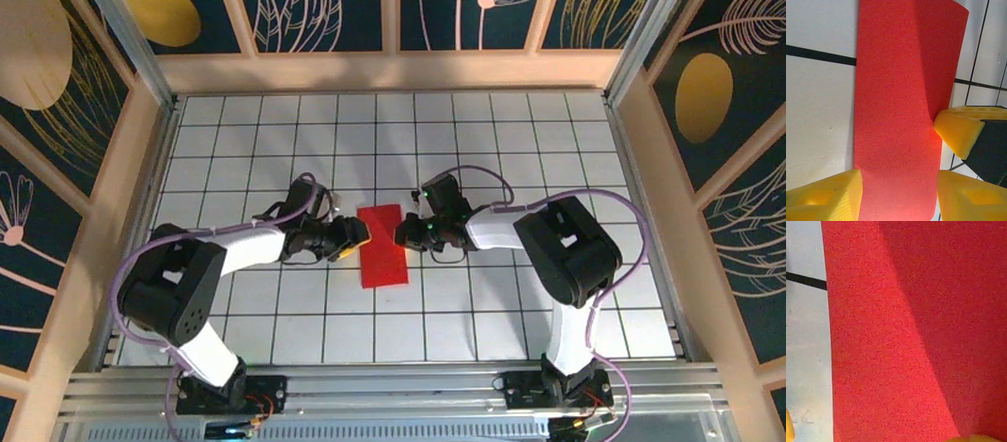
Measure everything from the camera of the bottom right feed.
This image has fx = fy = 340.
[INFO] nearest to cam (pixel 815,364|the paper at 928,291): the paper at 928,291
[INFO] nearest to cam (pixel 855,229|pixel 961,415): pixel 961,415
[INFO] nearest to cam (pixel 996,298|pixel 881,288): pixel 996,298
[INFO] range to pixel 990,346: 82 millimetres
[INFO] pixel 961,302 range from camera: 87 millimetres
